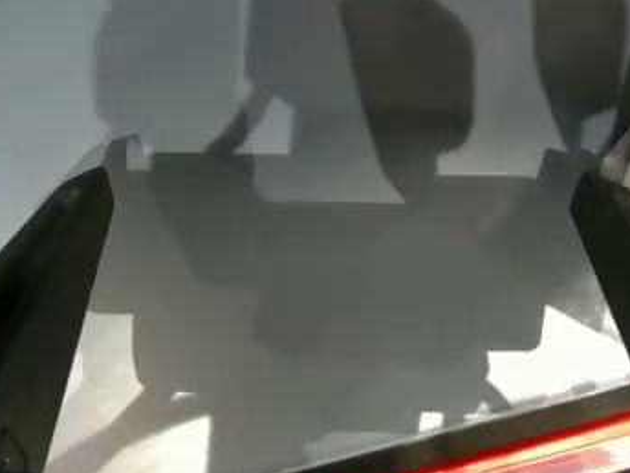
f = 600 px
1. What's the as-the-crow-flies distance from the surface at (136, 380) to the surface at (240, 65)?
about 8.3 centimetres
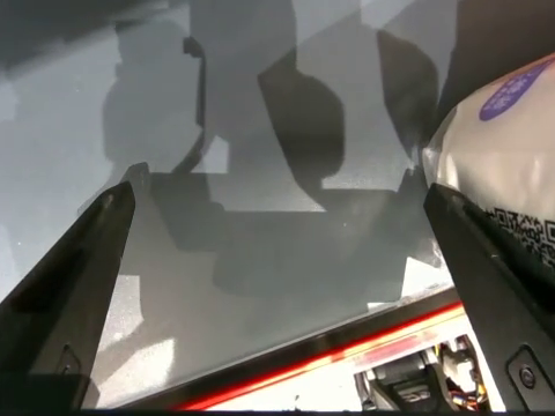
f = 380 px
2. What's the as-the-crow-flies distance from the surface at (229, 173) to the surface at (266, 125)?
about 2.2 centimetres
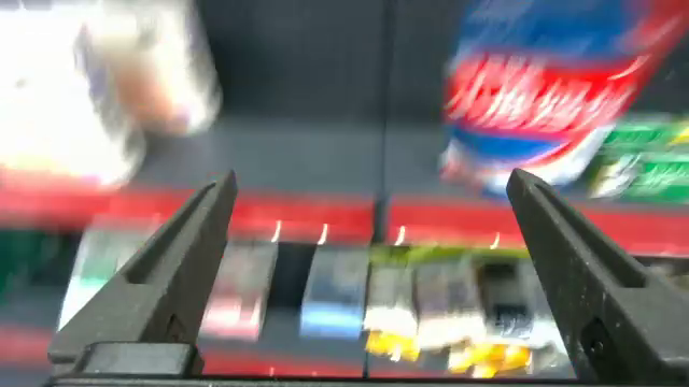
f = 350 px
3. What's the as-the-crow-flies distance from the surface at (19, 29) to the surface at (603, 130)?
about 48.4 centimetres
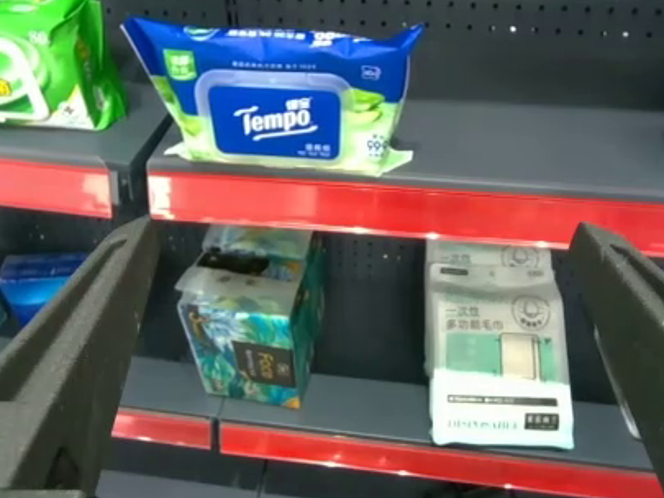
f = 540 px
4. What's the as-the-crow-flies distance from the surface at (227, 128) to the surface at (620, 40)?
about 45.8 centimetres
